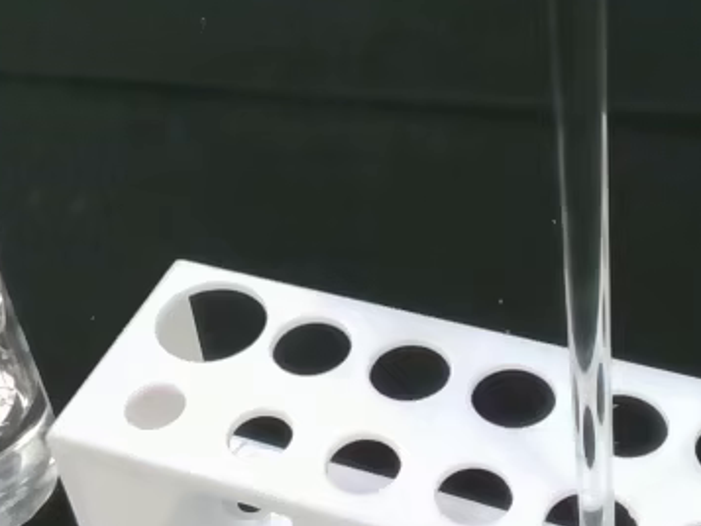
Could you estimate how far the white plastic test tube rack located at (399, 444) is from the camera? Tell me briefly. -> Its depth is about 30.0 cm.
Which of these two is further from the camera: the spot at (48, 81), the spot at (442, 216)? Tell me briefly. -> Probably the spot at (48, 81).
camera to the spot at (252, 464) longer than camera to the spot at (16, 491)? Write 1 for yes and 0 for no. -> 0
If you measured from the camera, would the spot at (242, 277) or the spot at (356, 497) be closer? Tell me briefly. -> It's the spot at (356, 497).
